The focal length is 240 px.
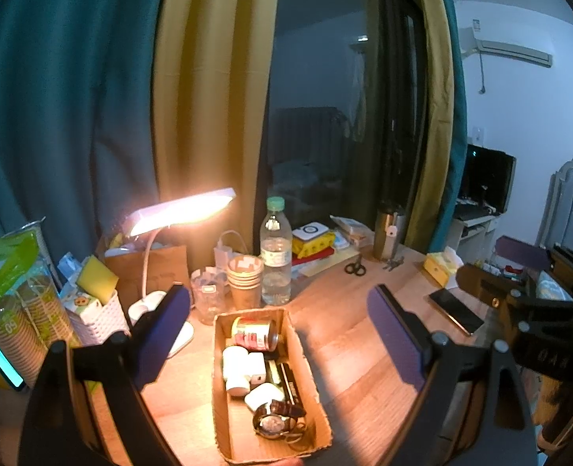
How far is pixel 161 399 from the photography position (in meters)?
0.271

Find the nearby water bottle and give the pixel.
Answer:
(276, 252)

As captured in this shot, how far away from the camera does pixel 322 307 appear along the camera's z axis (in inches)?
20.29

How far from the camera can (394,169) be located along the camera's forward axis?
1168 mm

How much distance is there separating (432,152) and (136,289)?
134.0cm

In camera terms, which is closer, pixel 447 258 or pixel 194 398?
pixel 194 398

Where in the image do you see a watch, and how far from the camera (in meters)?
[274,422], 0.253 meters

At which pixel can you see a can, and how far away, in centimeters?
(253, 334), 35.6 centimeters

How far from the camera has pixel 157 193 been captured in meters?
0.446

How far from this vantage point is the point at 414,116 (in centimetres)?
108.1

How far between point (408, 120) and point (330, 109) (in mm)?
443

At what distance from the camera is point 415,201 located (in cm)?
118.6

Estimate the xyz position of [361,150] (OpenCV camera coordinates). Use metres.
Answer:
(0.453, -0.488, 1.336)

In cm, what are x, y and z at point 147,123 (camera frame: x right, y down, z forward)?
(-25.1, -19.8, 35.5)

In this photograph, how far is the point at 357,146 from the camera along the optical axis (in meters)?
1.332

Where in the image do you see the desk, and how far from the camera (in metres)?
[357, 347], 0.407 metres

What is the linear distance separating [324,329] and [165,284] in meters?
0.324

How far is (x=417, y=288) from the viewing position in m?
0.557

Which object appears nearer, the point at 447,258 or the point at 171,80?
the point at 171,80

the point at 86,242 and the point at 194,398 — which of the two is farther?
the point at 86,242

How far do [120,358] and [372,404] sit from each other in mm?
375
